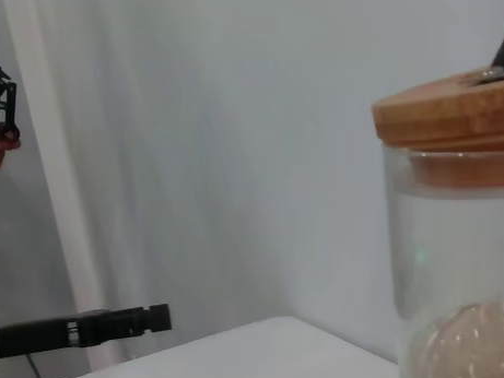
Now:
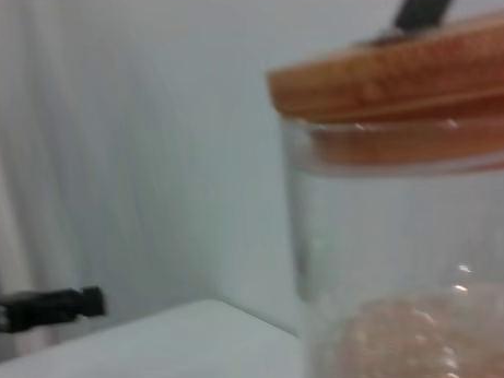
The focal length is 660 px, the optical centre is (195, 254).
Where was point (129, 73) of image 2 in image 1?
[202, 100]
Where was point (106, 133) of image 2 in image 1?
[179, 158]
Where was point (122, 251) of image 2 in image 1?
[192, 273]
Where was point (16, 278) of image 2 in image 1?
[90, 296]
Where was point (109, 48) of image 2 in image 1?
[184, 76]
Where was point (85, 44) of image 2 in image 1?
[161, 72]
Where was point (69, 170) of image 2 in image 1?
[142, 193]
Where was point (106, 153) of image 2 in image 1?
[178, 177]
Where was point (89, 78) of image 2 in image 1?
[163, 105]
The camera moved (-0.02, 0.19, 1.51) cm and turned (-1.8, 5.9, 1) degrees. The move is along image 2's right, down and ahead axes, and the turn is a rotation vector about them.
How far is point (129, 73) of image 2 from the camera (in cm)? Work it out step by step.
Match in image 1: (202, 100)
Lens distortion: small
Corrected for the turn = (202, 100) rotated by (1.8, -5.9, -1) degrees = (131, 78)
Shift in y = 78 - 73 = 5 px, too small to triangulate
Depth by eye ~ 102.2 cm
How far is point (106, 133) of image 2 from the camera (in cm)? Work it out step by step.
Match in image 1: (179, 158)
Lens distortion: small
Corrected for the turn = (179, 158) rotated by (1.8, -5.9, -1) degrees = (108, 137)
Shift in y = 137 - 133 = 4 px, too small to triangulate
Depth by eye ~ 114.8 cm
